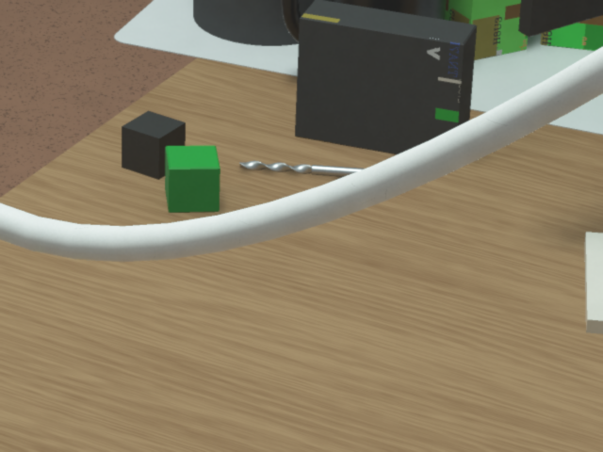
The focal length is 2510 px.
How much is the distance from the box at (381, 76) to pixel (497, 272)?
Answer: About 0.15 meters
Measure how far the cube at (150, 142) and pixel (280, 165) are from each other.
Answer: About 0.07 meters
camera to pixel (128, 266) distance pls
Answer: About 1.23 meters
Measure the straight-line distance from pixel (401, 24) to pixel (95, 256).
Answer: About 0.43 meters
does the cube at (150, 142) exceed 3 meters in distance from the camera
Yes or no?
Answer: No
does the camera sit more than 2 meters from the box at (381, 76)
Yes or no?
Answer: No
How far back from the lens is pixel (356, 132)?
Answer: About 1.36 meters
